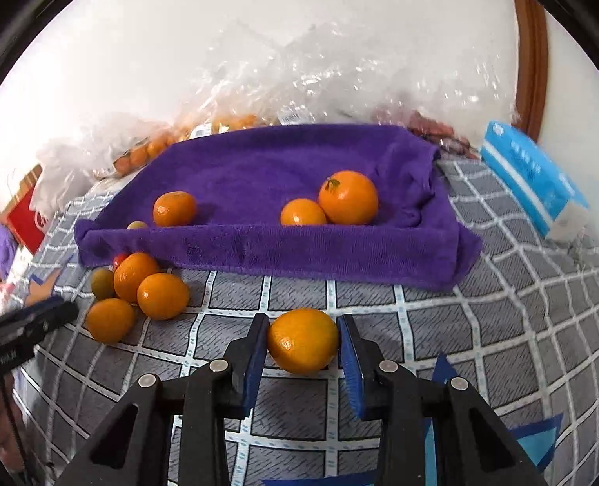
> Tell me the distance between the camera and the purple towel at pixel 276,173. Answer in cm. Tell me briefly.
Depth: 25.7 centimetres.
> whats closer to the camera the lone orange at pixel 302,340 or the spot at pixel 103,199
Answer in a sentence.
The closer one is the lone orange at pixel 302,340.
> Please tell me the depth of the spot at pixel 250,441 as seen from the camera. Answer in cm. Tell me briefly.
About 8.5 centimetres.
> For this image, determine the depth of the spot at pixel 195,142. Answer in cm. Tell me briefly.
Depth: 30.9 centimetres.
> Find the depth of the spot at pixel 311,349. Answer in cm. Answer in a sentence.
I'd estimate 9.6 centimetres.
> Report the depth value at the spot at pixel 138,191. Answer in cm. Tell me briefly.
Estimated at 24.7 centimetres.
